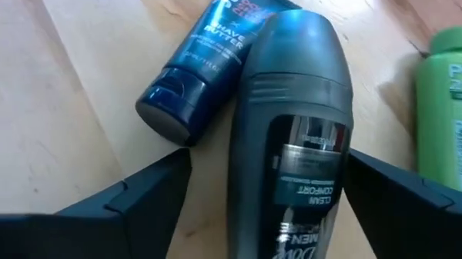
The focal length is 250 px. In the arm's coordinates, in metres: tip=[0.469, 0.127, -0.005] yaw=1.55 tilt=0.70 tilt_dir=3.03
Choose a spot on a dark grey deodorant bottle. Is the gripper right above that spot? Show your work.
Dark grey deodorant bottle: pixel (296, 136)
Going straight down, the gripper lands at: (270, 163)
Error right in the image ≈ 0.002 m
Error up in the image ≈ 0.003 m
Image right, in the arm's axes = (cos(yaw), sin(yaw)) = (cos(1.55), sin(1.55)) = (0.021, 1.000)
Image up, in the arm's axes = (-sin(yaw), cos(yaw)) = (-1.000, 0.021)
Move = error right × image right + error up × image up = 0.002 × (0.021, 1.000) + 0.003 × (-1.000, 0.021) = (-0.003, 0.002) m
New position = tip + move = (0.469, 0.127) + (-0.003, 0.002) = (0.466, 0.129) m
Distance to move = √((-0.003)² + 0.002²) = 0.004 m
Lined up (within 0.02 m)? 0.004 < 0.02, so yes
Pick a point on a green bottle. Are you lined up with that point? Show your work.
Green bottle: pixel (454, 97)
Going straight down, the gripper lands at: (270, 163)
Error right in the image ≈ 0.083 m
Error up in the image ≈ 0.029 m
Image right, in the arm's axes = (cos(yaw), sin(yaw)) = (cos(1.55), sin(1.55)) = (0.021, 1.000)
Image up, in the arm's axes = (-sin(yaw), cos(yaw)) = (-1.000, 0.021)
Move = error right × image right + error up × image up = 0.083 × (0.021, 1.000) + 0.029 × (-1.000, 0.021) = (-0.027, 0.084) m
New position = tip + move = (0.469, 0.127) + (-0.027, 0.084) = (0.442, 0.211) m
Distance to move = √((-0.027)² + 0.084²) = 0.088 m
Lined up (within 0.02 m)? 0.088 ≥ 0.02, so no
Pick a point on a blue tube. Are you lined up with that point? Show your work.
Blue tube: pixel (207, 59)
Going straight down, the gripper lands at: (270, 163)
Error right in the image ≈ -0.027 m
Error up in the image ≈ 0.037 m
Image right, in the arm's axes = (cos(yaw), sin(yaw)) = (cos(1.55), sin(1.55)) = (0.021, 1.000)
Image up, in the arm's axes = (-sin(yaw), cos(yaw)) = (-1.000, 0.021)
Move = error right × image right + error up × image up = -0.027 × (0.021, 1.000) + 0.037 × (-1.000, 0.021) = (-0.038, -0.026) m
New position = tip + move = (0.469, 0.127) + (-0.038, -0.026) = (0.431, 0.101) m
Distance to move = √((-0.038)² + (-0.026)²) = 0.046 m
Lined up (within 0.02 m)? 0.046 ≥ 0.02, so no
